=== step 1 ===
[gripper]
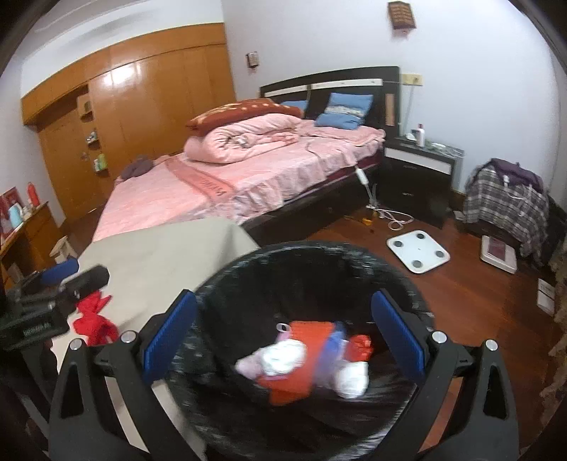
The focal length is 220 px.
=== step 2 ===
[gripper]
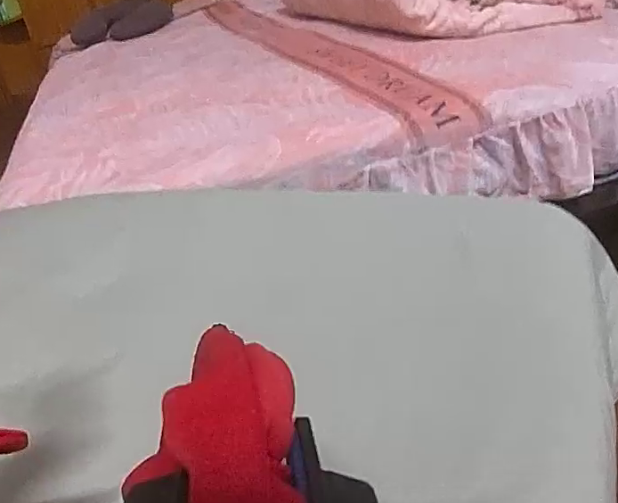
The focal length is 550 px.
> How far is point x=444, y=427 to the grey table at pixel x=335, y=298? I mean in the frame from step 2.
Roughly 0.11 meters.
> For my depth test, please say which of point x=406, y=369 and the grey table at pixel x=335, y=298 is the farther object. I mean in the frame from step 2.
My answer is the grey table at pixel x=335, y=298.
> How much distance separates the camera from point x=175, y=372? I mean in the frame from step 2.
Looks like 0.30 meters.
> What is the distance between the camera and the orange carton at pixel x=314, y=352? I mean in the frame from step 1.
Close to 0.29 meters.
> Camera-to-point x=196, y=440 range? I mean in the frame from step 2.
I'd estimate 0.10 meters.
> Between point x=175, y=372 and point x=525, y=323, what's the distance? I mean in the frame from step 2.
Looks like 0.20 meters.
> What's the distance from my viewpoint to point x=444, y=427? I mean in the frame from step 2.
Its depth is about 0.25 meters.
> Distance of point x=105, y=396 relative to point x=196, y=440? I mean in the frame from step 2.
Roughly 0.22 meters in a straight line.
